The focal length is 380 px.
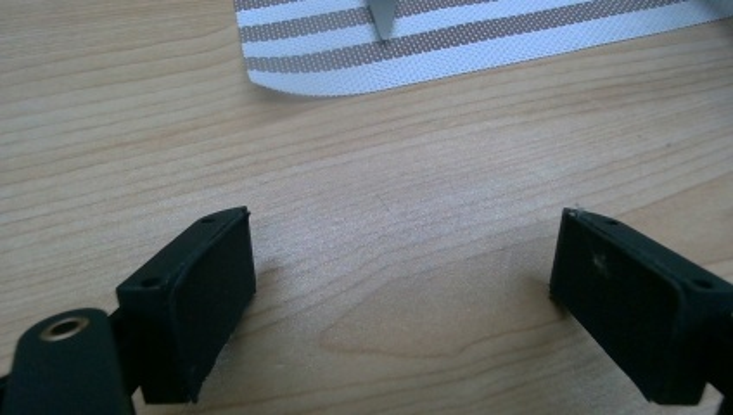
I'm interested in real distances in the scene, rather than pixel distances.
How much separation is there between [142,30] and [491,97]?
0.464 feet

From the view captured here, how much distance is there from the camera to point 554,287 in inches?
3.97

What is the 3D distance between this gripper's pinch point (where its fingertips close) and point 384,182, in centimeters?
1.7

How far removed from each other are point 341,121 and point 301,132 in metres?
0.014

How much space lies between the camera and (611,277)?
0.241ft

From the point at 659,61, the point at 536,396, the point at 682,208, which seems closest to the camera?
the point at 536,396

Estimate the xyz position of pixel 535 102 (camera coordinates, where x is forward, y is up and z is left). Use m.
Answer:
(0.134, 0.038, -0.060)

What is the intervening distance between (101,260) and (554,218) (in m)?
0.132

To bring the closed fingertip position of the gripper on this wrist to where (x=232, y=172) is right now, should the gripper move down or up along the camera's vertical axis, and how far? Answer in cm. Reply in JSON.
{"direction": "up", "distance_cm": 1.9}

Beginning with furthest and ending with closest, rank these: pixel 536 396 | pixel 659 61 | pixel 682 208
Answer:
pixel 659 61
pixel 682 208
pixel 536 396

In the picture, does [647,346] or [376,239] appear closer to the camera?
[647,346]

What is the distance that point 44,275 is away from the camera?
10.4cm

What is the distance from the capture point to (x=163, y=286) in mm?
60

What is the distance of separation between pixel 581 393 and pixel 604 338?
23 mm

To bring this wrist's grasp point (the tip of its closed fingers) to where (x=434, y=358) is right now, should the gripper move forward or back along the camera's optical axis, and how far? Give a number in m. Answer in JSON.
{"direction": "back", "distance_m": 0.020}

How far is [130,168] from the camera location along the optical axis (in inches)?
4.74

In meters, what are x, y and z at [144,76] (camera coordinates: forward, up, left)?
(0.139, 0.049, 0.083)

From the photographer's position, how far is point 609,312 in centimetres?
7.4

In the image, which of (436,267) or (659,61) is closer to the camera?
(436,267)

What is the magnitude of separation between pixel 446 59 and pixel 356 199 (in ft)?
0.230

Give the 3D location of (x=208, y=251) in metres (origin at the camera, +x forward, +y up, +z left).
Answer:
(0.071, -0.008, 0.030)

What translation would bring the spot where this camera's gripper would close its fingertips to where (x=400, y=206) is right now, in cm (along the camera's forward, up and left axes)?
(0.0, 0.8, 0.0)

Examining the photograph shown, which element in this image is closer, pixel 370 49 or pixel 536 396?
pixel 536 396

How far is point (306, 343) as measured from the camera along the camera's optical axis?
95 mm

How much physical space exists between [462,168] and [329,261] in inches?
2.04

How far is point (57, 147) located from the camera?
12.4 cm

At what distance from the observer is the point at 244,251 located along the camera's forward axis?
0.279 feet
